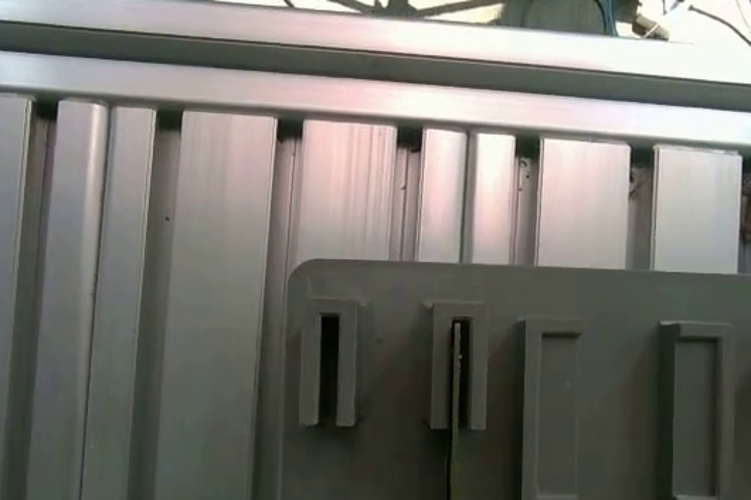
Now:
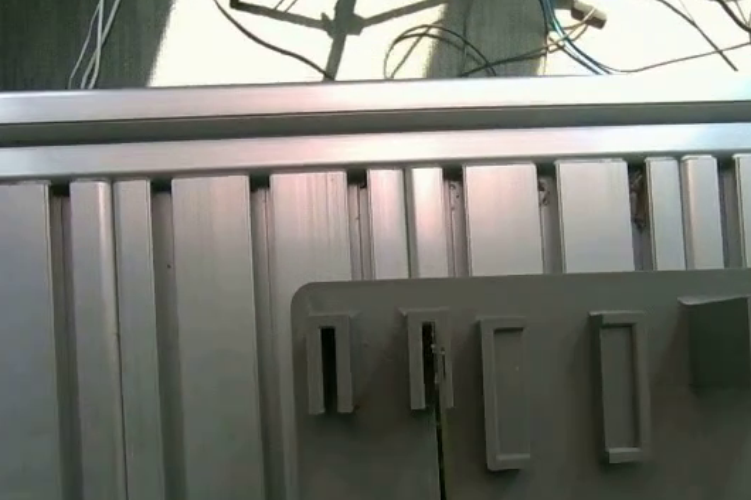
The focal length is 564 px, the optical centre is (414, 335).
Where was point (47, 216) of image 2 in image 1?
[26, 139]
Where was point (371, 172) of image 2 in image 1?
[428, 132]
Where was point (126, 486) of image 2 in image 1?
[81, 482]
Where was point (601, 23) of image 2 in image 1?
[664, 40]
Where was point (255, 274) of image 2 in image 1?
[271, 240]
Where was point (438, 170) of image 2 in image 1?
[510, 139]
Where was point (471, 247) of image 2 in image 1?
[539, 239]
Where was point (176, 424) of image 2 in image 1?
[151, 413]
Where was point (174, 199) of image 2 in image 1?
[184, 137]
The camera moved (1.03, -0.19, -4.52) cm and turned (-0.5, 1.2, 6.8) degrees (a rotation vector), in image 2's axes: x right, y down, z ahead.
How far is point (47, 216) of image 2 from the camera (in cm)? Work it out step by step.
Match in image 1: (26, 139)
Lens distortion: small
Corrected for the turn = (26, 139) rotated by (0.5, -1.2, -6.8) degrees = (-14, 179)
Shift in x = -14 - 47 = -61 px
Pixels from centre = -14 - 414 = -428 px
Depth = (focal length * move right - pixels from centre * move ahead) / shift = (564 * 1.03 - (-428) * (-4.52)) / (-61) = (580.92 - 1934.56) / (-61) = -1353.64 / (-61) = 22.2 cm
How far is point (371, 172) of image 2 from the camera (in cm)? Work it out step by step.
Match in image 1: (428, 132)
Lens distortion: small
Corrected for the turn = (428, 132) rotated by (0.5, -1.2, -6.8) degrees = (392, 127)
Shift in y = 127 - 172 = -45 px
Pixels from centre = 127 - 335 = -208 px
Depth = (focal length * move down - pixels from centre * move ahead) / shift = (564 * (-0.19) - (-208) * (-4.52)) / (-45) = (-107.16 - 940.16) / (-45) = -1047.32 / (-45) = 23.3 cm
